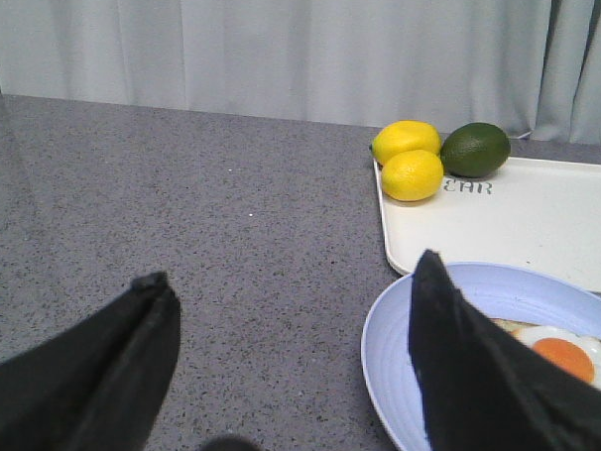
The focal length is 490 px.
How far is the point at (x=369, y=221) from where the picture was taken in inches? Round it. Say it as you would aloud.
twenty inches

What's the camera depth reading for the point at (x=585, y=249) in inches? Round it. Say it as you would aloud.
twenty inches

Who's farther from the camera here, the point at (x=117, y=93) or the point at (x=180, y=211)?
the point at (x=117, y=93)

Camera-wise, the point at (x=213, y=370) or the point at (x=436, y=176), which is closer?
the point at (x=213, y=370)

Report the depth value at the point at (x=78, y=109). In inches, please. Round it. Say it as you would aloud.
twenty-nine inches

